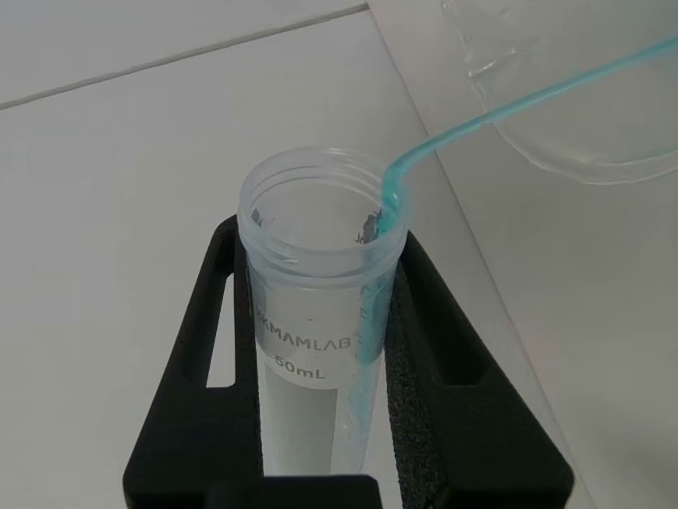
Compare the depth of the spot at pixel (282, 348) and the spot at pixel (150, 47); which is closer to the camera? Reply in plain English.
=> The nearer one is the spot at pixel (282, 348).
Between the spot at pixel (534, 191) and the spot at pixel (502, 453), what's the distance? (Unit: cm) Reply in plain English.
=> Around 26.3 centimeters.
Estimate the distance from the camera to the spot at pixel (67, 238). (Unit: cm) Reply in plain English.
=> That's 30.8 centimeters.
Which of the spot at pixel (534, 191) and the spot at pixel (243, 454) is at the greater distance from the camera? Reply in plain English.
=> Farther: the spot at pixel (534, 191)
What distance is the spot at pixel (157, 33) from the camera at? (Unit: cm) Reply in plain English.
=> Close to 34.6 centimeters.
Distance from the spot at pixel (282, 348) to the spot at pixel (157, 33)? (Unit: cm) Reply in plain English.
=> Estimated: 31.7 centimeters.
Give me the range from the camera to the spot at pixel (502, 453). (Unit: cm) Reply in plain English.
=> The camera is 7.0 centimeters from the spot at pixel (502, 453).
